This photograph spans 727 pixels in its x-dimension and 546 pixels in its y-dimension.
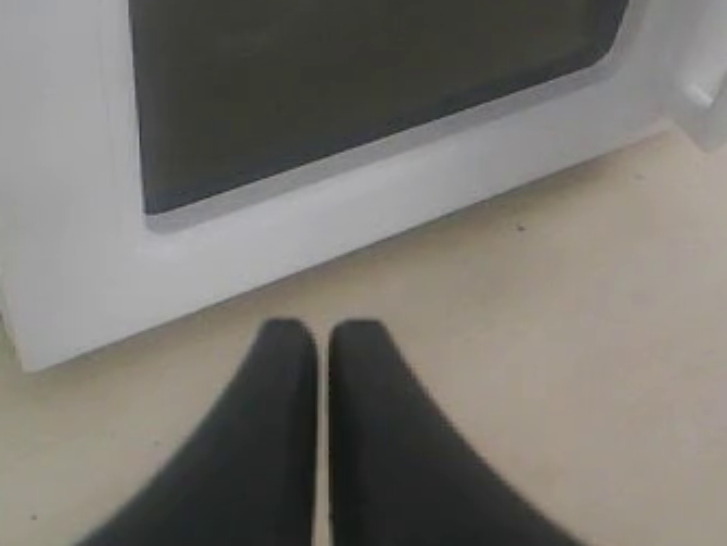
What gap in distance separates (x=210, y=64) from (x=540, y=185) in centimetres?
24.1

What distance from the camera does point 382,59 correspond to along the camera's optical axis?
399mm

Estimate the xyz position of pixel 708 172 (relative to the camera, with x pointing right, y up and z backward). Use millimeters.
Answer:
(178, 52, -560)

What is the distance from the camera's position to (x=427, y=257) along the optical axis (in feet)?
1.67

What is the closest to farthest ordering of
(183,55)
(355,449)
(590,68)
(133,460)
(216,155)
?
(355,449), (183,55), (216,155), (133,460), (590,68)

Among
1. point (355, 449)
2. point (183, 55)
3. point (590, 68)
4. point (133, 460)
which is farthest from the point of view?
point (590, 68)

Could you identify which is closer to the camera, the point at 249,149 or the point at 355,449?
the point at 355,449

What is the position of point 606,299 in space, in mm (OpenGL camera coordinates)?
(112, -11, -503)

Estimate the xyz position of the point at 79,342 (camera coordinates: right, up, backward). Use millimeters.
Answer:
(-113, -28, -430)

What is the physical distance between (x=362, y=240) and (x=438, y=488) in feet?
1.32

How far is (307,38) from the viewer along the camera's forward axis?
36.7 centimetres

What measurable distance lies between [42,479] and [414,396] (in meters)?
0.36

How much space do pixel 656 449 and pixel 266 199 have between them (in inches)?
7.51

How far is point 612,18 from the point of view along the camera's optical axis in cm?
45.5

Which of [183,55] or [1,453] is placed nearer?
[183,55]

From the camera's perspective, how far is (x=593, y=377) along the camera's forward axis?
47.6 cm

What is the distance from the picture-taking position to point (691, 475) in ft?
1.48

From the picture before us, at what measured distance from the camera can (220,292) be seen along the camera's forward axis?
455mm

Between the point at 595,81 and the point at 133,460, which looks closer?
the point at 133,460

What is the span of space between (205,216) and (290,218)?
1.69 inches

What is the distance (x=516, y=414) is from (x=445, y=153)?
0.12m

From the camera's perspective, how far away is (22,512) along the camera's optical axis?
416mm

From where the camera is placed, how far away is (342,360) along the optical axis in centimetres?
10.6
